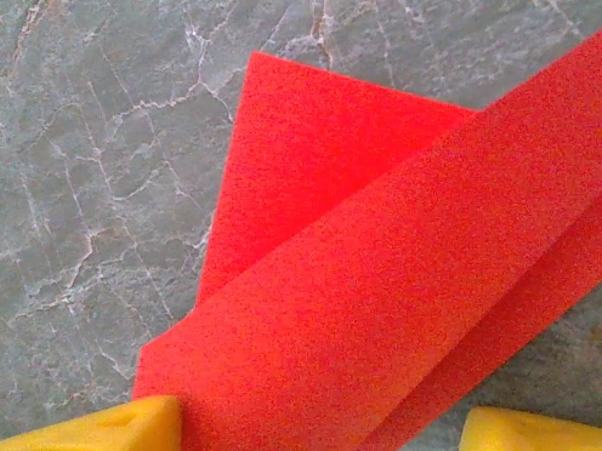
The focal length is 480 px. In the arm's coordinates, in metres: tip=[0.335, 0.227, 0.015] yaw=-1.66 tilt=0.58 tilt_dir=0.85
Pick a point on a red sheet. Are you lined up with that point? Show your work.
Red sheet: pixel (376, 245)
Spot straight below the gripper: (330, 419)
Offset right in the image: about 0.012 m
Offset up in the image: about 0.036 m
Image right, in the arm's axes = (cos(yaw), sin(yaw)) = (cos(-1.66), sin(-1.66)) = (-0.089, -0.996)
Image up, in the arm's axes = (-sin(yaw), cos(yaw)) = (0.996, -0.089)
Move = offset right * image right + offset up * image up = 0.012 * (-0.089, -0.996) + 0.036 * (0.996, -0.089) = (0.035, -0.015) m
New position = tip + move = (0.335, 0.227) + (0.035, -0.015) = (0.370, 0.212) m
Length of the move = sqrt(0.035^2 + (-0.015)^2) = 0.038 m
Lined up (within 0.02 m)? 0.038 >= 0.02, so no
